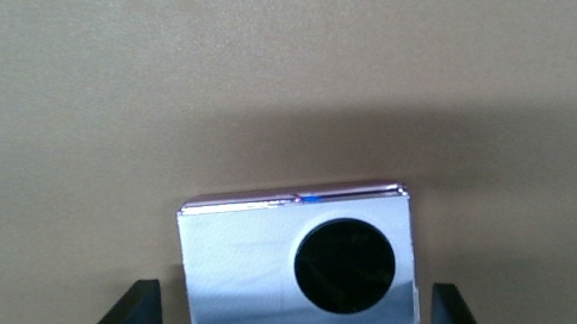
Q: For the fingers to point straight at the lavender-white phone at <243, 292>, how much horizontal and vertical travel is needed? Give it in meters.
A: 0.017 metres to the left / 0.010 metres up
